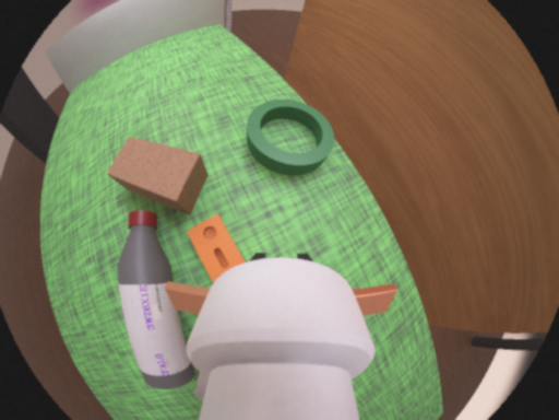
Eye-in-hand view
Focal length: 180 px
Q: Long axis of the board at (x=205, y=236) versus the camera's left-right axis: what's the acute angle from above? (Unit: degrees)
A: ~58 degrees.
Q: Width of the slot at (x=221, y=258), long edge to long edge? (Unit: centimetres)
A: ~0.7 cm.
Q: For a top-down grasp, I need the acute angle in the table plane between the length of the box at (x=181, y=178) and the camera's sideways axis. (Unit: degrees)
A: ~16 degrees.
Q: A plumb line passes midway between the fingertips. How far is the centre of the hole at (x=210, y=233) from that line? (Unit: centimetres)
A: ~6.3 cm.
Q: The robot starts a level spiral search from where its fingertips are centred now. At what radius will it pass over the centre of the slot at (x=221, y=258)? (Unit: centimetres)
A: ~4.8 cm.
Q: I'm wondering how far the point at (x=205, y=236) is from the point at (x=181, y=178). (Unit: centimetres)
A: ~5.9 cm.
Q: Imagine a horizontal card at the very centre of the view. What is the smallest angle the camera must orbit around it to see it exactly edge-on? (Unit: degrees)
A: ~70 degrees.
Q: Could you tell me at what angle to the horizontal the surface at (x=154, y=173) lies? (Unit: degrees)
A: ~0 degrees.
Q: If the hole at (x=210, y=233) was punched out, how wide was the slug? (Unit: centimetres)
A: ~1.3 cm.
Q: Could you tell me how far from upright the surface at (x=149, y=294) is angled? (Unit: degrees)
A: ~55 degrees.
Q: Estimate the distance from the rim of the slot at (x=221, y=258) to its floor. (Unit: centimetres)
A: ~0.9 cm.
